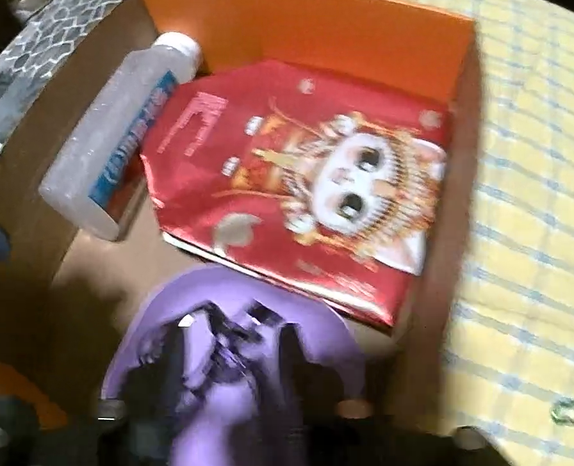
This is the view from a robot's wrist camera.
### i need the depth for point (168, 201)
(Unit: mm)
229 mm

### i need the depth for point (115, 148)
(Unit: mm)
228 mm

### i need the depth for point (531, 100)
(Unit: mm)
277 mm

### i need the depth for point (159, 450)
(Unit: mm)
72 mm

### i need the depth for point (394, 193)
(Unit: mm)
220 mm

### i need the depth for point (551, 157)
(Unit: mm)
255 mm

